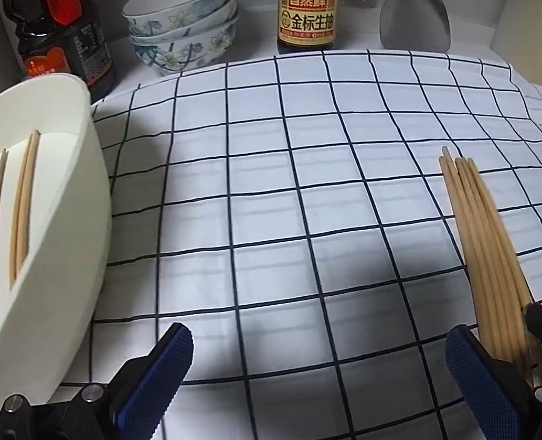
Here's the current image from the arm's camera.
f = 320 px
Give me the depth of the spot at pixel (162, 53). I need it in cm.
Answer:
26.8
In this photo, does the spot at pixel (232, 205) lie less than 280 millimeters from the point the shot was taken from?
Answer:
yes
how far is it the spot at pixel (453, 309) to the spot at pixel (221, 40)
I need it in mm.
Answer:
305
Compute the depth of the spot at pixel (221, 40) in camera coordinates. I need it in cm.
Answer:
28.3
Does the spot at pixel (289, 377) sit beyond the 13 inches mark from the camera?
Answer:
no
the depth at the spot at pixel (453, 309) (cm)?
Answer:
16.2
